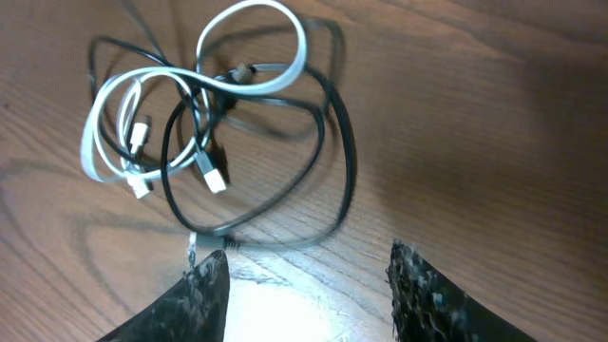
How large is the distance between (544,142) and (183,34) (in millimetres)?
264

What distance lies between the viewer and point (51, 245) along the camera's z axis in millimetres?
254

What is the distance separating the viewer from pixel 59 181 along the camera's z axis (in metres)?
0.261

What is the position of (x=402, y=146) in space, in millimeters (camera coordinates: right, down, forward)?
(64, -14, 194)

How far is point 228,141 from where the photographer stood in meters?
0.226

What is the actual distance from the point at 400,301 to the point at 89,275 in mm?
255

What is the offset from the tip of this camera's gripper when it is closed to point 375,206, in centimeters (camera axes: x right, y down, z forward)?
(4.7, -1.2, 9.8)

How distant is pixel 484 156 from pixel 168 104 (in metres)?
0.227

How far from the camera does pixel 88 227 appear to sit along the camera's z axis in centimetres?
24.7

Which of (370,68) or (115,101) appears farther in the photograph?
(115,101)

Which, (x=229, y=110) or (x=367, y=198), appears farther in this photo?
(x=229, y=110)

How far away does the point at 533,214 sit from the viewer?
171mm

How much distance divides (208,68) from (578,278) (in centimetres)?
26.9

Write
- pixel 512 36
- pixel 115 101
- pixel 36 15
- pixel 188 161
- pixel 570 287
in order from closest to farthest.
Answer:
pixel 570 287
pixel 512 36
pixel 188 161
pixel 115 101
pixel 36 15

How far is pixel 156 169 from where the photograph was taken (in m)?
0.238

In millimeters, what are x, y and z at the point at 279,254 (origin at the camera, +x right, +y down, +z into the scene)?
(-14, 56, 204)

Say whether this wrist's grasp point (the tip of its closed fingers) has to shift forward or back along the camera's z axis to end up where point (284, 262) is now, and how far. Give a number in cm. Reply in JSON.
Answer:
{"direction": "forward", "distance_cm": 10.8}

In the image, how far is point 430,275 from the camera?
0.074m

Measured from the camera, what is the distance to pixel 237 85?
22.7 cm

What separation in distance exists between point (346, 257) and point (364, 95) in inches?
4.18

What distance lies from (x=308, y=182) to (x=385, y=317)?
0.310 ft

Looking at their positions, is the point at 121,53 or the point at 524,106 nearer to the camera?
the point at 524,106

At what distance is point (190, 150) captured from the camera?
232 mm

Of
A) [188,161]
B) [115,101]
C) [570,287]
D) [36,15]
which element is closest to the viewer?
[570,287]

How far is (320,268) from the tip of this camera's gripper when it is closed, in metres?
0.106

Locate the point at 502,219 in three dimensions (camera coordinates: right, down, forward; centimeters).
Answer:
(11.5, 2.9, 17.4)

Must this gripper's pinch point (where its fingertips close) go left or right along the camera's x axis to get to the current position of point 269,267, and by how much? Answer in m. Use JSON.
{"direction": "left", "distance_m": 0.021}
